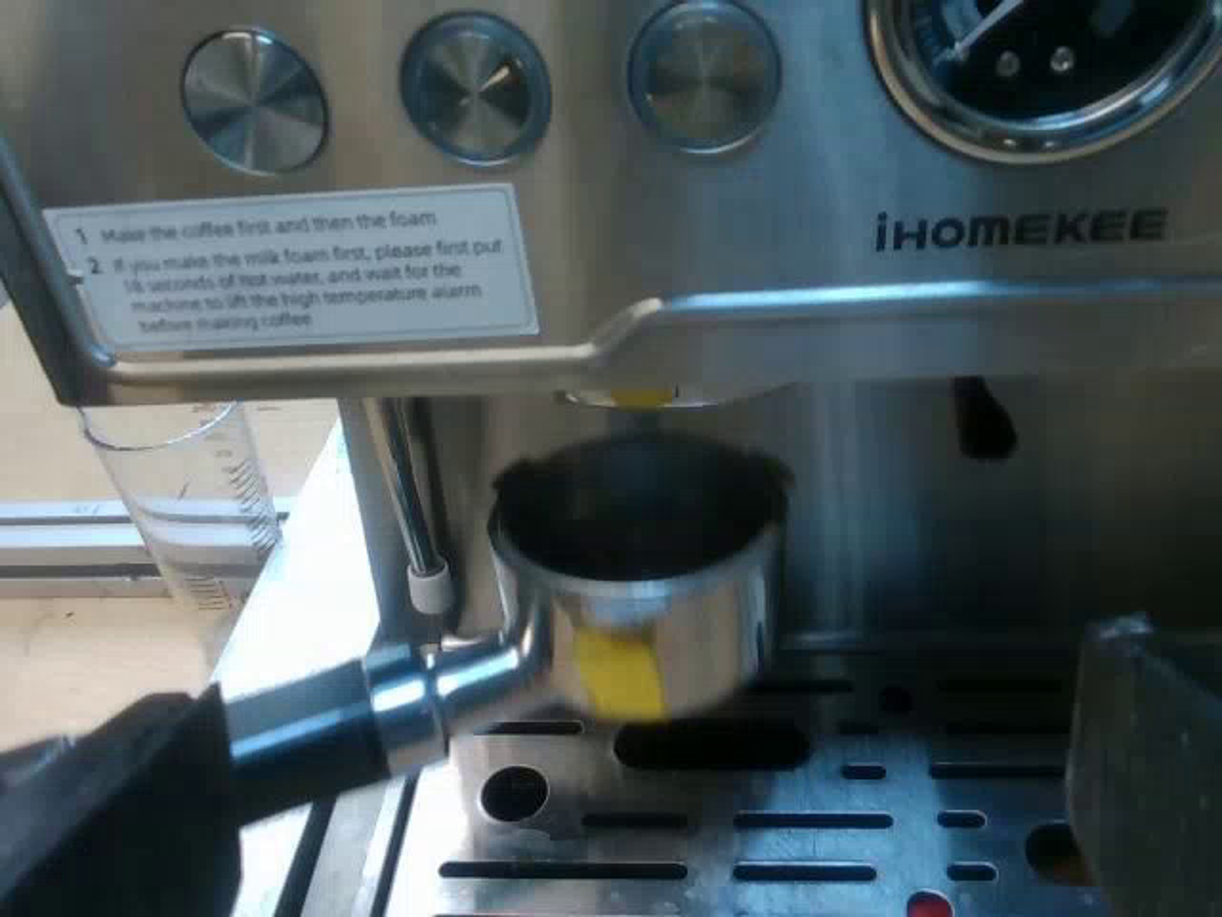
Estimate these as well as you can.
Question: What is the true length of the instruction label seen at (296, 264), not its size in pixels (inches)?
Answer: Approximately 2.8in

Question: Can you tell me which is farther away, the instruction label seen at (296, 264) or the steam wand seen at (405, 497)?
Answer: The steam wand

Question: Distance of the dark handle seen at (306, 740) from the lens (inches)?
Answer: Approximately 8.7in

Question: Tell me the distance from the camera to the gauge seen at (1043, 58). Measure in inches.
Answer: Approximately 6.2in

